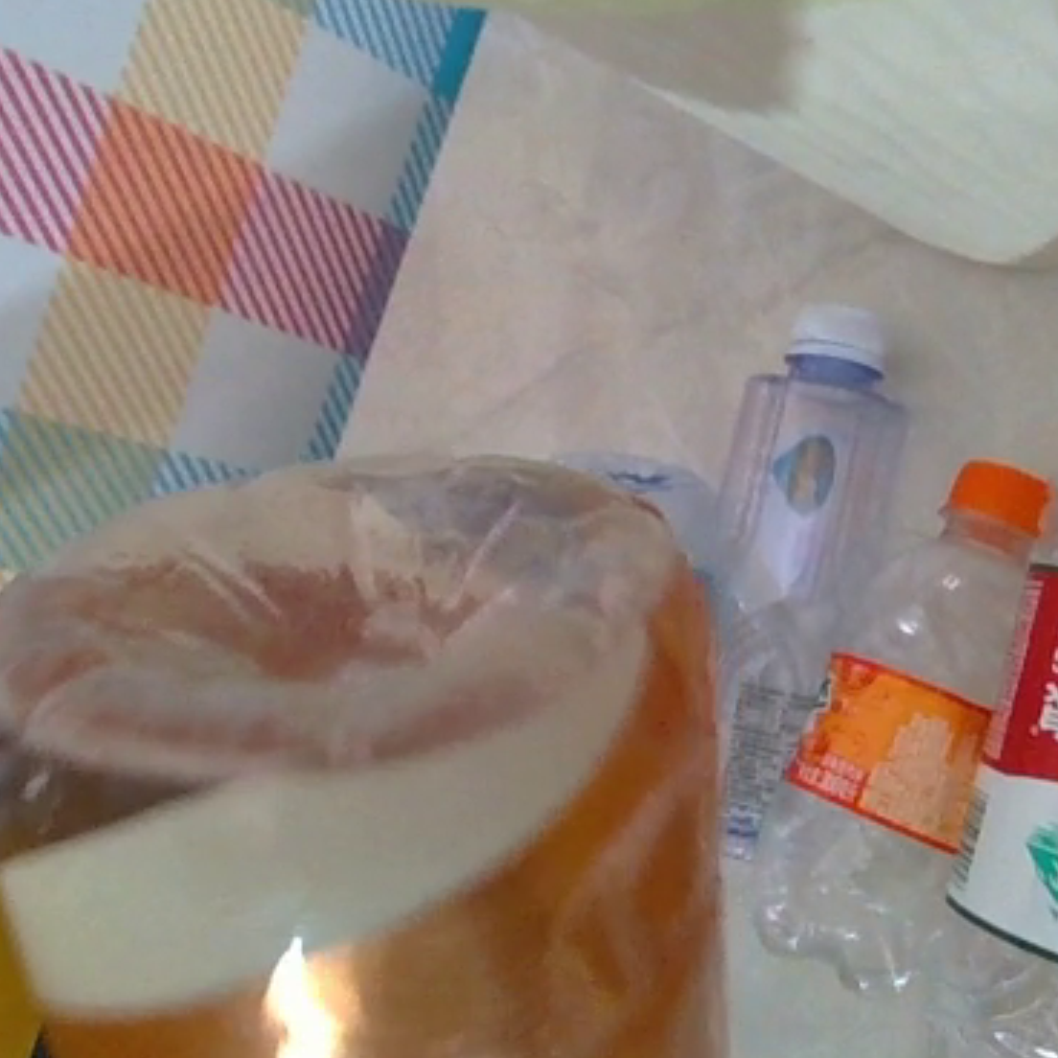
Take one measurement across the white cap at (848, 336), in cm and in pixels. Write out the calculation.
Real size ≈ 2.9 cm
Edges: (796, 326), (883, 343)
Size in the image = sqrt((883 - 796)^2 + (343 - 326)^2) = 89 px
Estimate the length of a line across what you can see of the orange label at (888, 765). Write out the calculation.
Real size ≈ 4.0 cm
Edges: (868, 817), (922, 683)
Size in the image = sqrt((922 - 868)^2 + (817 - 683)^2) = 144 px
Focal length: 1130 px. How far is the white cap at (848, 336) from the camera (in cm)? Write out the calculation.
Distance from the camera = focal length * real size / size in the image = 1130 * 2.9 / 89 = 36.8 cm
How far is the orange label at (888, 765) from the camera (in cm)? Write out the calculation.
Distance from the camera = focal length * real size / size in the image = 1130 * 4.0 / 144 = 31.4 cm
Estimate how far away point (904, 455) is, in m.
0.391
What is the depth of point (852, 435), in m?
0.369
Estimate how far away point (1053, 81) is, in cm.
25.3
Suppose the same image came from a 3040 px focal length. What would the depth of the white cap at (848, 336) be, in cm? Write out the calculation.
Distance from the camera = focal length * real size / size in the image = 3040 * 2.9 / 89 = 99.1 cm
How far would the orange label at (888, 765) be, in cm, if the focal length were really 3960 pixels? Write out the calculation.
Distance from the camera = focal length * real size / size in the image = 3960 * 4.0 / 144 = 110.0 cm
